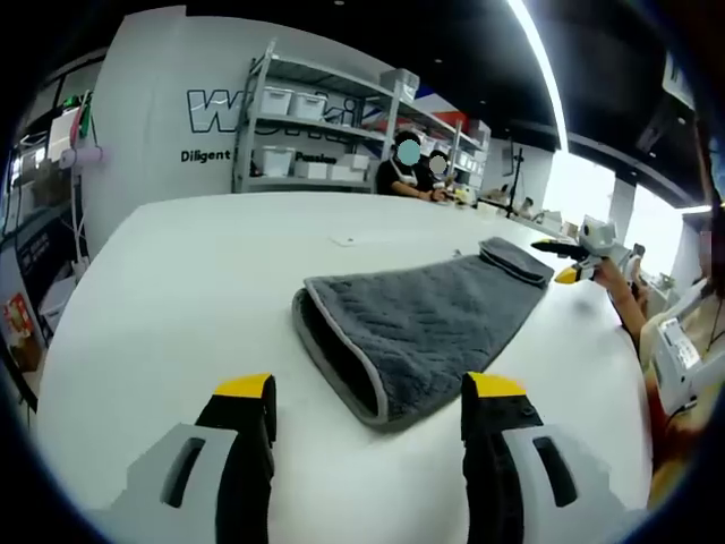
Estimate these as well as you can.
Looking through the camera, pixel x=406, y=121 is about 10.6ft away.
Looking through the camera, the white counter located at x=193, y=272 is about 0.8ft away.
Looking through the camera, pixel x=448, y=104 is about 12.4ft away.
Looking through the camera, pixel x=438, y=197 is about 4.8ft away.
